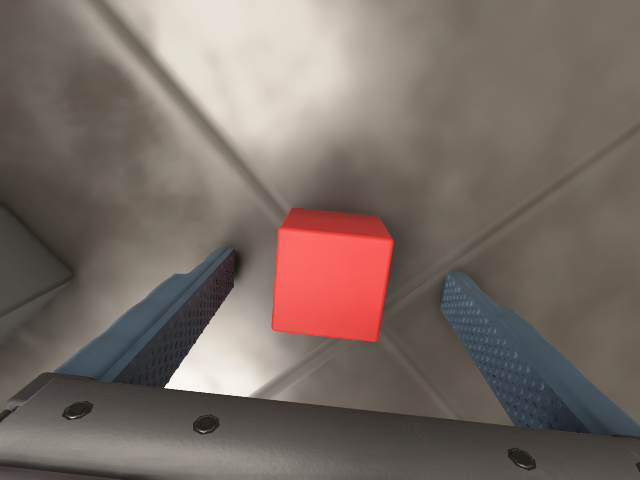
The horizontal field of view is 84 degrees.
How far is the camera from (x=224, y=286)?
19.0 cm

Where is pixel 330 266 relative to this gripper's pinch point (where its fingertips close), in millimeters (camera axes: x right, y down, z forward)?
(-6, -11, -51)

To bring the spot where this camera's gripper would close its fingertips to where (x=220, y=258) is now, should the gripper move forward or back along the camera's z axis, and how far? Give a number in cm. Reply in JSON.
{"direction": "back", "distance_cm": 2.1}

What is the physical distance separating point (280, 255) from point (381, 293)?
0.156 feet

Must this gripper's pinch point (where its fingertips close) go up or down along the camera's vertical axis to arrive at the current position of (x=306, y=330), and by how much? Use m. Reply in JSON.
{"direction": "down", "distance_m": 0.019}

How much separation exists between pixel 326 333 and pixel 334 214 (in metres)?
0.062

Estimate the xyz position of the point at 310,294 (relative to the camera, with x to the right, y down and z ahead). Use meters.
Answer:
(-0.004, 0.024, 0.159)

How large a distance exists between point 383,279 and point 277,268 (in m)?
0.047

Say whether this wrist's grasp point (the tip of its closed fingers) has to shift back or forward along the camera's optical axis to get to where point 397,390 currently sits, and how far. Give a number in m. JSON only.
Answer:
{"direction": "forward", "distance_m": 0.022}

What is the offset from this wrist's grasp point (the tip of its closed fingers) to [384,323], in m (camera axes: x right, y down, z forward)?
(0.028, 0.028, 0.010)

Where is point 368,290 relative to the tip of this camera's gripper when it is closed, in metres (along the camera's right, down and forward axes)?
(0.011, 0.000, -0.049)

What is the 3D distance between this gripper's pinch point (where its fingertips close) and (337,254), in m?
0.056

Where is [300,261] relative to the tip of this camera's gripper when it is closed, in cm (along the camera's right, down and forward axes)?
(-1.9, -1.3, -5.2)

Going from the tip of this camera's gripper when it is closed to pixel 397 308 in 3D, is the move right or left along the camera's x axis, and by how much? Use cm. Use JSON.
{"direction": "right", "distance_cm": 3.5}

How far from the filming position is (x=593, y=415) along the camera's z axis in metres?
0.095

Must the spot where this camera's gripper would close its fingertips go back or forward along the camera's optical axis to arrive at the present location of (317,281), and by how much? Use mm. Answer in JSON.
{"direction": "back", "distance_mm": 49}

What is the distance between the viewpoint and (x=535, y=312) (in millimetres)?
212

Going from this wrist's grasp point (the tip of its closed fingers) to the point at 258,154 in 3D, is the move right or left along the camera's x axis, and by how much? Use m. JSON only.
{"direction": "left", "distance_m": 0.044}

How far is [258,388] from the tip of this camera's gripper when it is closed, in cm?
9.3

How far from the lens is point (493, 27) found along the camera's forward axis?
0.568 ft
